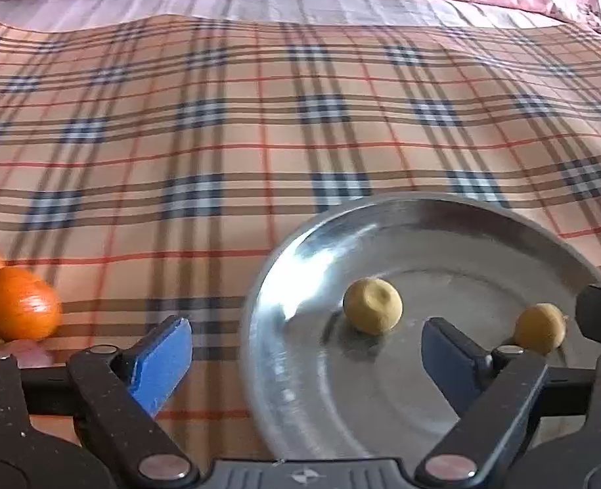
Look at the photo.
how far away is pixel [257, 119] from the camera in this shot Approximately 37.7cm.
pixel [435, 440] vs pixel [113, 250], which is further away I think pixel [113, 250].
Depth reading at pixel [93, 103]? It's roughly 40.7cm from the lens.
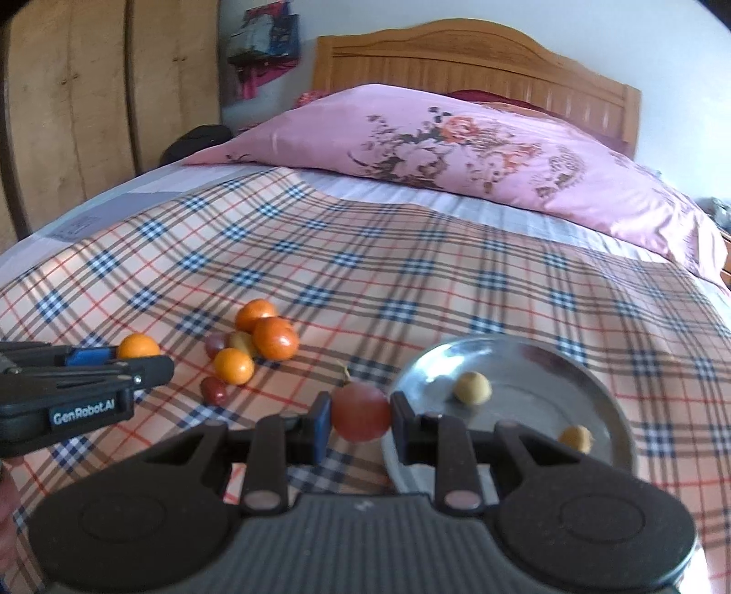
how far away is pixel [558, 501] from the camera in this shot Approximately 5.1cm.
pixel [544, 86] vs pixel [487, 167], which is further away I think pixel [544, 86].
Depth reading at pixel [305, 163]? It's roughly 83.1cm from the lens.
